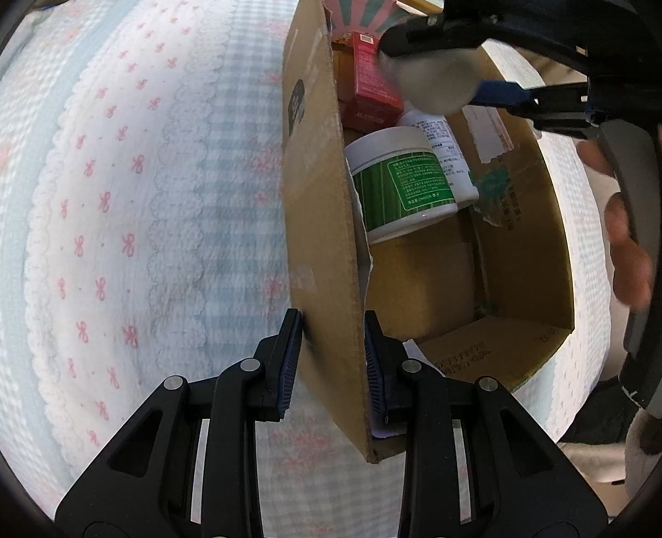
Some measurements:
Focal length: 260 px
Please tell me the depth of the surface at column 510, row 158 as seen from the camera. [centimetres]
15.2
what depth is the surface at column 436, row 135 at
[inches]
5.7
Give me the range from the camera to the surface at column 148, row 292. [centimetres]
13.3
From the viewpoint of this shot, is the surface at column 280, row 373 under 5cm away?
No.
